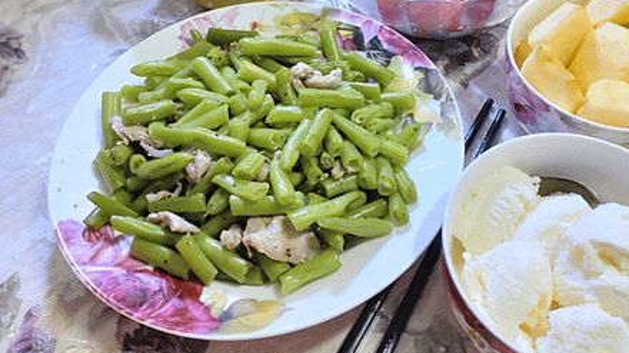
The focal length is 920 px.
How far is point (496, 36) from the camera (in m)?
0.59
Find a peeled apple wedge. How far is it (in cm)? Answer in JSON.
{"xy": [612, 56], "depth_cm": 50.0}
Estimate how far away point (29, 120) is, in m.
0.55
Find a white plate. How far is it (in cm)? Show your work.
Location: (229, 297)
Endpoints: (63, 252), (461, 129)
Span in the image = sqrt((461 - 63)^2 + (252 - 129)^2) = 417 px
Actual span: about 20.5 cm
Distance = focal length * actual span / span in the image = 920 * 20.5 / 417 = 45.2 cm
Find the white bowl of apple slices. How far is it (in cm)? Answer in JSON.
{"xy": [612, 66], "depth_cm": 49.8}
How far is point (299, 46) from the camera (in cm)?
52.4
